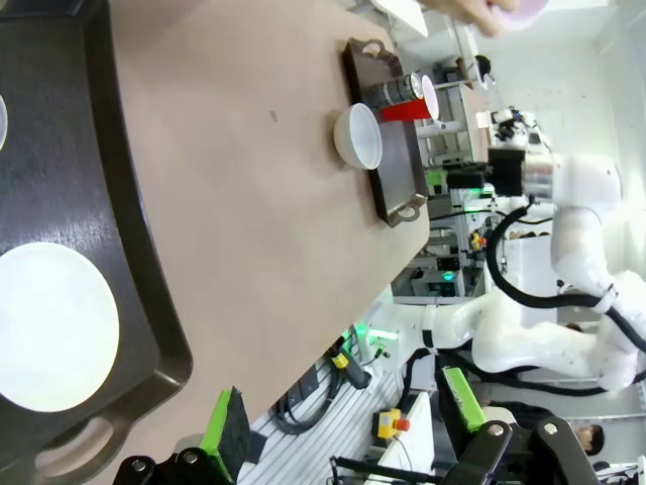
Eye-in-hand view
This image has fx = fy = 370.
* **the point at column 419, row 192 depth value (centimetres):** 91.5
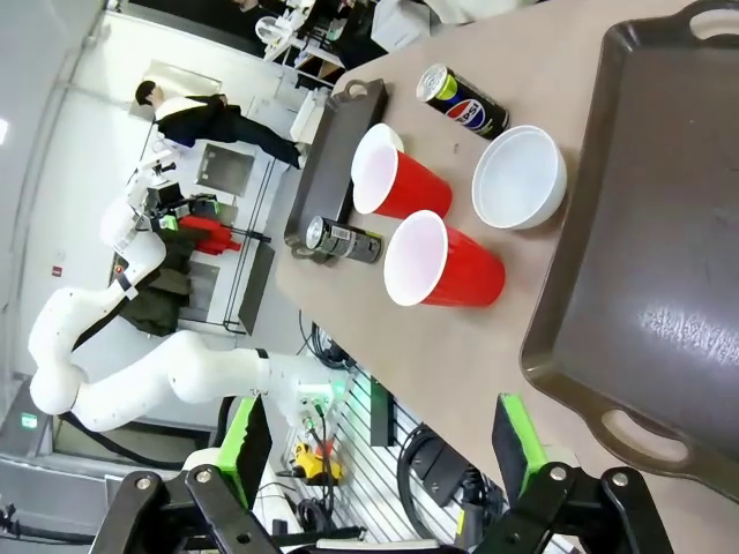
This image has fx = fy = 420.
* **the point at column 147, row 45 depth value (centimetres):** 320.9
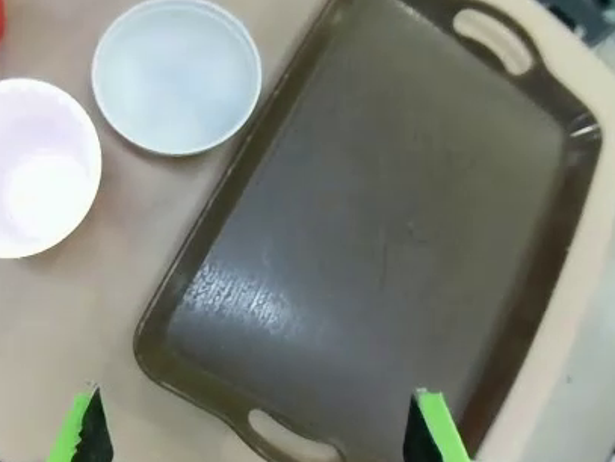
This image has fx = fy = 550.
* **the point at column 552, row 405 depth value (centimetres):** 150.7
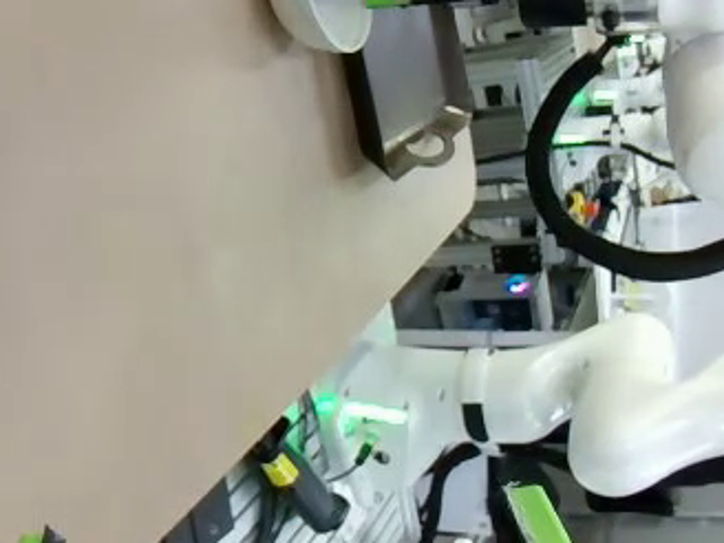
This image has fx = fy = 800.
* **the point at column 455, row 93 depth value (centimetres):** 93.4
